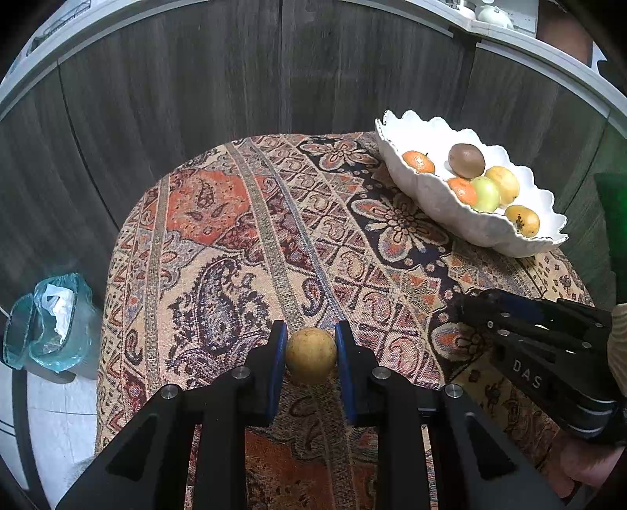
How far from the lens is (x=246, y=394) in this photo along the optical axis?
2.72 inches

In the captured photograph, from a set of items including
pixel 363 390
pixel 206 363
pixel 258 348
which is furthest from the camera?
pixel 206 363

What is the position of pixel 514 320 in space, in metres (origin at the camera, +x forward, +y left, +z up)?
(0.100, -0.118, -0.031)

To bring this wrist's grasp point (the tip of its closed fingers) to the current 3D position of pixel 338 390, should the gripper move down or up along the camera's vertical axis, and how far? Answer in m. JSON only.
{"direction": "down", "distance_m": 0.039}

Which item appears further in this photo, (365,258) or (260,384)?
(365,258)

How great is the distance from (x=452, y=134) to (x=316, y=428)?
0.432 m

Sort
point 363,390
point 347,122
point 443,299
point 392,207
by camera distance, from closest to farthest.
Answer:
point 363,390
point 443,299
point 392,207
point 347,122

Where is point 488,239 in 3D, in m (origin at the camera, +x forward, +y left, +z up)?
(0.167, -0.155, 0.024)

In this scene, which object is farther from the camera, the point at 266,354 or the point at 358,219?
the point at 358,219

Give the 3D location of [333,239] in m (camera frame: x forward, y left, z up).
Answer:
(0.207, -0.019, 0.023)

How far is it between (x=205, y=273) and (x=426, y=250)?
195 millimetres

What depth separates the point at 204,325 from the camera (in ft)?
0.490

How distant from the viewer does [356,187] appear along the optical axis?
0.849 feet

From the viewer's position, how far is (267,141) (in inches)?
12.73

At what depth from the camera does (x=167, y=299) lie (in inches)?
6.19

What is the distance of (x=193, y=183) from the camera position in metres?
0.250

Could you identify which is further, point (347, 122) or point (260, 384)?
point (347, 122)

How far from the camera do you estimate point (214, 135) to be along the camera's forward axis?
0.367 meters

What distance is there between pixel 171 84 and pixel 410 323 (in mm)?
460

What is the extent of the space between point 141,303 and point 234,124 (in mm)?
354

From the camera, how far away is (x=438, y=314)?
16.7 cm

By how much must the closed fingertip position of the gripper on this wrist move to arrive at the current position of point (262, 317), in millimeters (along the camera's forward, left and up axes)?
(27, 32, 0)

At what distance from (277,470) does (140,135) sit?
0.489 meters

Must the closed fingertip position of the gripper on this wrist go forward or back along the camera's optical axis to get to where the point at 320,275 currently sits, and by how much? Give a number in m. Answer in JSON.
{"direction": "forward", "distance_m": 0.052}

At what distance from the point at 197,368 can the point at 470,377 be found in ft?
0.615

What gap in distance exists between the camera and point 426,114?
0.455m

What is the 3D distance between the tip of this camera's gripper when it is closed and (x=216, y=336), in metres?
0.064
